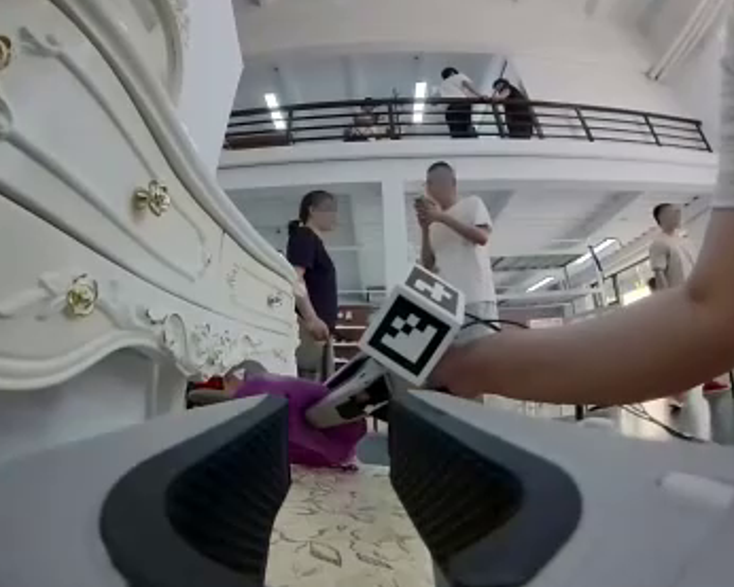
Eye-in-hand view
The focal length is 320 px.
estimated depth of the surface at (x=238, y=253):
49 centimeters
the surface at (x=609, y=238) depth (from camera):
494 centimeters
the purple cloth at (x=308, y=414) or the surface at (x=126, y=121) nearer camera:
The surface at (x=126, y=121)
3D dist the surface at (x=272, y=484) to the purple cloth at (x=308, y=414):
24 centimeters
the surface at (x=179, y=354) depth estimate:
31 centimeters
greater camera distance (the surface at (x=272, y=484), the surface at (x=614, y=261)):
The surface at (x=614, y=261)
